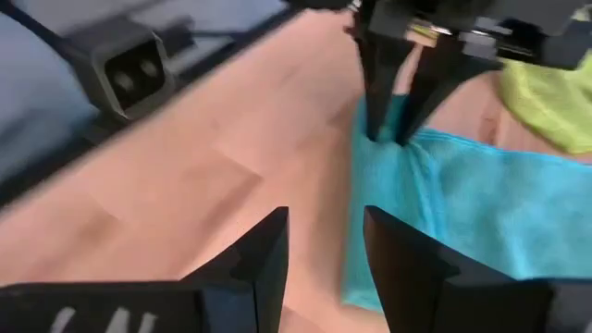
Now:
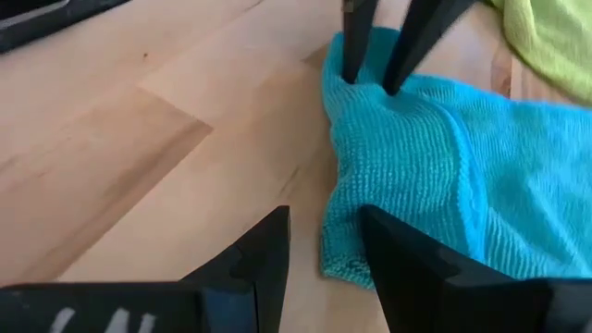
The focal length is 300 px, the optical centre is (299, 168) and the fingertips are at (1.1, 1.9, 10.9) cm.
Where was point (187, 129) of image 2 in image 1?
[246, 180]
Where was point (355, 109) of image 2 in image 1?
[370, 159]
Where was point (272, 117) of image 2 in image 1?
[306, 169]
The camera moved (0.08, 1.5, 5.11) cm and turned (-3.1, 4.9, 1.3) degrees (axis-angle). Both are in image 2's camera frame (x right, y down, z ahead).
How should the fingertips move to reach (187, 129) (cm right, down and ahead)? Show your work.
Same point in image 1: (246, 180)
Lens distortion: small
Without the rotation = (246, 180) rotated by (3.1, -4.9, -1.3) degrees = (219, 165)
Parallax in y = 165 - 129 = 36 px
Pixels from centre = 165 - 168 = -3 px
Depth = (focal length · move down - pixels from centre · move ahead) / parallax = (300 · 1.5 - (-3) · 5.11) / 36 = (450 - (-15.33)) / 36 = 465.33 / 36 = 12.9 cm
Right of the camera = (x - centre x) · depth / focal length = (187 - 299) · 12.9 / 300 = -4.8 cm
Down from the camera = (y - centre y) · depth / focal length = (129 - 168) · 12.9 / 300 = -1.7 cm
Offset = (right, down, depth) - fingertips = (-4.8, -1.7, 12.9) - (1.1, 1.9, 10.9) = (-5.9, -3.6, 2.0) cm
If I closed now, would that point be between the fingertips? no
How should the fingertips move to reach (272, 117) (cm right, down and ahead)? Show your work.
Same point in image 1: (306, 169)
Lens distortion: small
Without the rotation = (306, 169) rotated by (3.1, -4.9, -1.3) degrees = (280, 153)
Parallax in y = 153 - 117 = 36 px
Pixels from centre = 153 - 168 = -15 px
Depth = (focal length · move down - pixels from centre · move ahead) / parallax = (300 · 1.5 - (-15) · 5.11) / 36 = (450 - (-76.65)) / 36 = 526.65 / 36 = 14.6 cm
Right of the camera = (x - centre x) · depth / focal length = (272 - 299) · 14.6 / 300 = -1.3 cm
Down from the camera = (y - centre y) · depth / focal length = (117 - 168) · 14.6 / 300 = -2.5 cm
Offset = (right, down, depth) - fingertips = (-1.3, -2.5, 14.6) - (1.1, 1.9, 10.9) = (-2.4, -4.4, 3.7) cm
If I closed now, would that point be between the fingertips? no
